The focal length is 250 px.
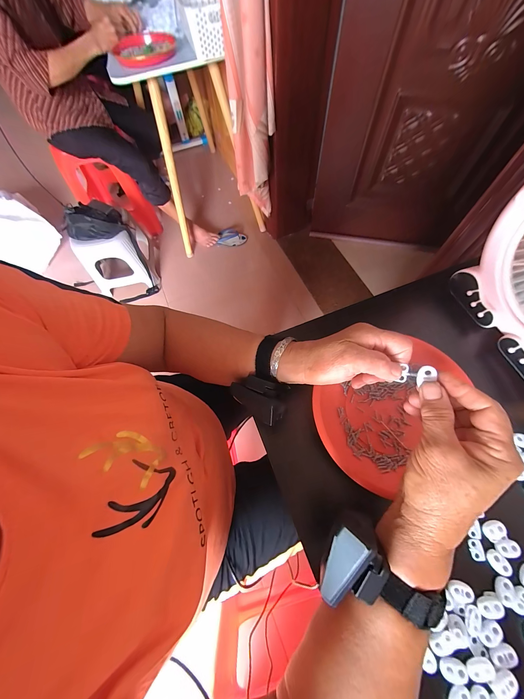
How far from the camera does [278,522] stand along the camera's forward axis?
0.345 metres

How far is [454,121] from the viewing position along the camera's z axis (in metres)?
0.885

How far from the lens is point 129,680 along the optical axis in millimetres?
147

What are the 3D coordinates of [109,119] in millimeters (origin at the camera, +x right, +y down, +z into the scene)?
(-682, -1031, 1116)

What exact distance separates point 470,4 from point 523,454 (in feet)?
3.637

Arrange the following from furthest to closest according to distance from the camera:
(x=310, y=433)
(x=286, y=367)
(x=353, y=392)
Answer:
(x=310, y=433)
(x=353, y=392)
(x=286, y=367)

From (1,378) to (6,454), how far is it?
48 mm

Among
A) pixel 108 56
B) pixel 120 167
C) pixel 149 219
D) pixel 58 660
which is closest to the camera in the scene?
pixel 58 660

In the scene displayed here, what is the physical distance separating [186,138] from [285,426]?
91.02 inches

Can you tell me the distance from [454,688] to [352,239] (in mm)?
1560

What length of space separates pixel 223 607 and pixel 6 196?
1.985 m

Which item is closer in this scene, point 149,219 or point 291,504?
point 291,504

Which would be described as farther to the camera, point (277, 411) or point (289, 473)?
point (289, 473)

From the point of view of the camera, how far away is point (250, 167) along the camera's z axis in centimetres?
109.4

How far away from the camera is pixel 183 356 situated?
32.3 centimetres

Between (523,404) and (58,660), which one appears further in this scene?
(523,404)

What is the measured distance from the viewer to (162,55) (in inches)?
33.06

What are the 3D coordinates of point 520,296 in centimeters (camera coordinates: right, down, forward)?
(32.3, -6.6, 31.1)

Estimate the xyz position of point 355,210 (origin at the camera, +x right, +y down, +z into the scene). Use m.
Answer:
(0.478, -0.713, 1.278)

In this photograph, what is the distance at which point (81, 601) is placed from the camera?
15.0 centimetres

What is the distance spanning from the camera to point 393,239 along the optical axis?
1.362 metres

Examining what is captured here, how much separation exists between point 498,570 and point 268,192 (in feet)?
4.536

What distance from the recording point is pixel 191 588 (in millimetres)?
205
